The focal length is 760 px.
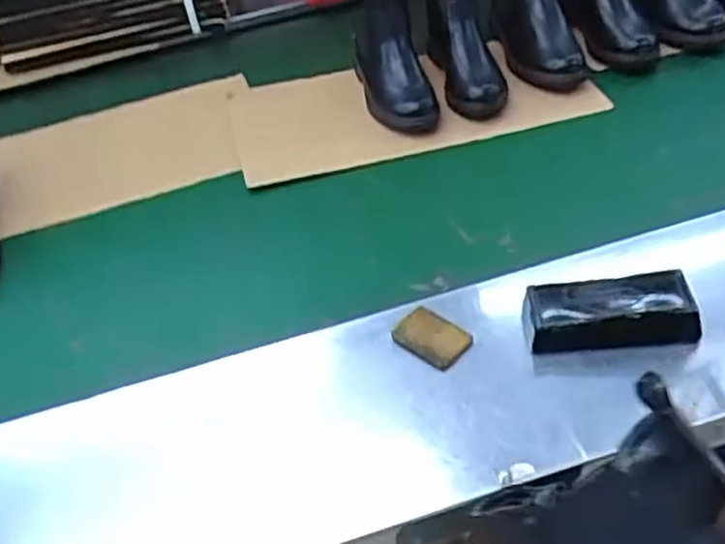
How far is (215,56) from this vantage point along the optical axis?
127.0 cm

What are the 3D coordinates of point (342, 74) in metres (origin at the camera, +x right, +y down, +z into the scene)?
(-0.031, -0.303, 1.164)

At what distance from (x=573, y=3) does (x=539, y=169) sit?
28.8 cm

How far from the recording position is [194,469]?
692 millimetres

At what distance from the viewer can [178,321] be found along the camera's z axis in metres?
0.971

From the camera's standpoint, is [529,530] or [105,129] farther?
[105,129]

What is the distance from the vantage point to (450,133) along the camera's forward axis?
103.5cm

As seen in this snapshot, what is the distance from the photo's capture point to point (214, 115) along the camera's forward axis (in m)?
1.128

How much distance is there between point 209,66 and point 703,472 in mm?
1089

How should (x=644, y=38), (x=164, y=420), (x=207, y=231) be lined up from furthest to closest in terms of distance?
(x=644, y=38), (x=207, y=231), (x=164, y=420)

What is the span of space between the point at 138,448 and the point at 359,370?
0.732ft

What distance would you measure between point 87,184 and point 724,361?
115.5 cm

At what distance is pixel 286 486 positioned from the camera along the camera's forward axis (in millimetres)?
667

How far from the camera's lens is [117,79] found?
1229 millimetres

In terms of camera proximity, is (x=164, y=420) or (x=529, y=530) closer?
(x=529, y=530)

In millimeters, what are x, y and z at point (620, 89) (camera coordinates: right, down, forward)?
(359, -254, 1070)

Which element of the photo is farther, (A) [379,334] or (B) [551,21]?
(B) [551,21]

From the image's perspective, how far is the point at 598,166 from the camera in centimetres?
106.5

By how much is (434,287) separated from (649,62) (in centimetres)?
52.6

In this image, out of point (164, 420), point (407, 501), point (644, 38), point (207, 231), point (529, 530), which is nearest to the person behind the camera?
point (529, 530)

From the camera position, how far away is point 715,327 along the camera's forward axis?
54.66 inches

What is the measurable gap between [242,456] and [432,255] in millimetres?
440

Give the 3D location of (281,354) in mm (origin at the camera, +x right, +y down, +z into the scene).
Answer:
(-82, 83, 761)
